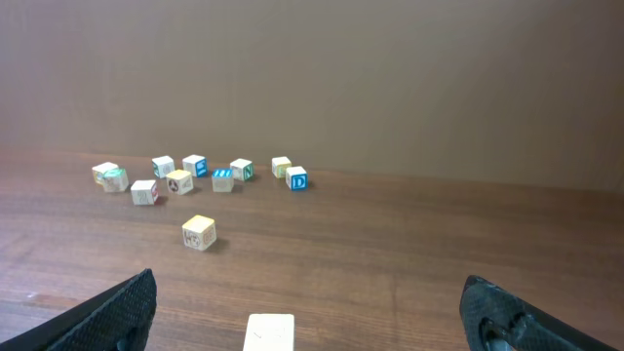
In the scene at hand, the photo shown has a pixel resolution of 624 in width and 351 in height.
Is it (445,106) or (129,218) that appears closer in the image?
(129,218)

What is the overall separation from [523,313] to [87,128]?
0.806 meters

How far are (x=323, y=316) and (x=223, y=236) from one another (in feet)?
0.597

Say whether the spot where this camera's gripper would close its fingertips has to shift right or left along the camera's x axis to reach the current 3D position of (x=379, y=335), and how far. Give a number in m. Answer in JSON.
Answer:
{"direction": "right", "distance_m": 0.067}

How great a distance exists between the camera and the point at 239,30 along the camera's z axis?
55.0 centimetres

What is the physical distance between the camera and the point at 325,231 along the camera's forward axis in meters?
0.446

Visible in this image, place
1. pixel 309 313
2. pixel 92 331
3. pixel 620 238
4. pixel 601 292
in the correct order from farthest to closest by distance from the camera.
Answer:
pixel 620 238 > pixel 601 292 > pixel 309 313 > pixel 92 331

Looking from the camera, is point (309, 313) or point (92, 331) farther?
point (309, 313)

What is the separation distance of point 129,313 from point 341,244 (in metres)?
0.357

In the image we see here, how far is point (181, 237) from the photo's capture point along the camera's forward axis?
424 millimetres

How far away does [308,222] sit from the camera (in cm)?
46.5

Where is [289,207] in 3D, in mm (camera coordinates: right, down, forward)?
(-32, 52, 504)

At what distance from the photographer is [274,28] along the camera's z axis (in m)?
0.542

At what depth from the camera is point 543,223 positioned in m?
0.485

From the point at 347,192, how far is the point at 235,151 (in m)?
0.254

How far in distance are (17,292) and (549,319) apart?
0.453 meters

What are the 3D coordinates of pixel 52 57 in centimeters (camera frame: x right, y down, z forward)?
(-50.0, -22.9, 60.9)

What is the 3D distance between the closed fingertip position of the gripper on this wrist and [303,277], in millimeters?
282

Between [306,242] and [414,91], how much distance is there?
1.098ft

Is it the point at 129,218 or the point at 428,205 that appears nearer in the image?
the point at 129,218

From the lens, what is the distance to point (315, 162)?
644mm

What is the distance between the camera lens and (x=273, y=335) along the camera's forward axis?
193mm

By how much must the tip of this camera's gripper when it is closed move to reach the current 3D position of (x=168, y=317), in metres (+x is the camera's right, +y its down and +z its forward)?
(-0.137, 0.105, 0.212)

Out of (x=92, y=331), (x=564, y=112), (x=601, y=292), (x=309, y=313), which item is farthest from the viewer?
(x=564, y=112)

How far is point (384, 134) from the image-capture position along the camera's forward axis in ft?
1.970

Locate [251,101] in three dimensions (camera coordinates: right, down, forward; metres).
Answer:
(-0.110, -0.139, 0.604)

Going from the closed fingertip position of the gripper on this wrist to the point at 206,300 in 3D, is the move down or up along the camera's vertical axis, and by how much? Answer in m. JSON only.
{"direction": "down", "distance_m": 0.096}
